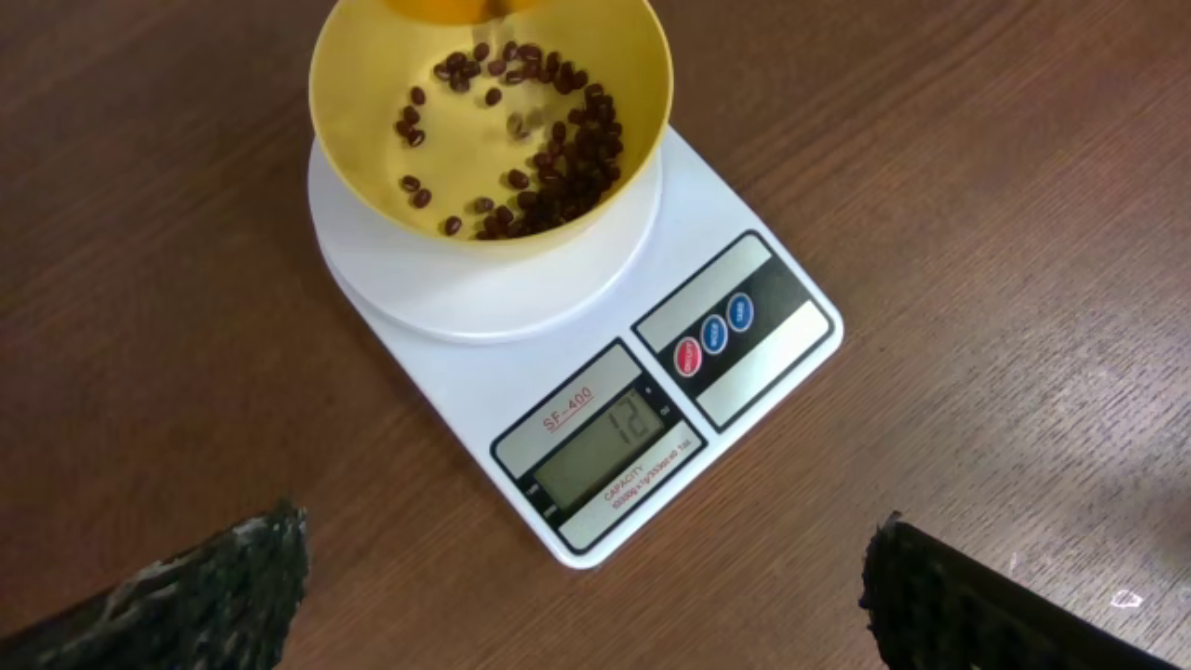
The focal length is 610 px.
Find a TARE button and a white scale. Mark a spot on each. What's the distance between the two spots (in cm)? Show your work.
TARE button: pixel (713, 334), depth ≈ 24.7 cm
White scale: pixel (602, 354), depth ≈ 24.1 cm
Difference in the image plane ≈ 4.6 cm
Depth difference = 24.7 - 24.1 = 0.6 cm
Straight-line distance = √(difference in the image plane² + depth difference²) = √(4.6² + 0.6²) = 4.6 cm
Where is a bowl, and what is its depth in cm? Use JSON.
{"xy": [382, 47], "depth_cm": 22.1}
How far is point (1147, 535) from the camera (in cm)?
25.0
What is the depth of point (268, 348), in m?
0.26
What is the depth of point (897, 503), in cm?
25.2
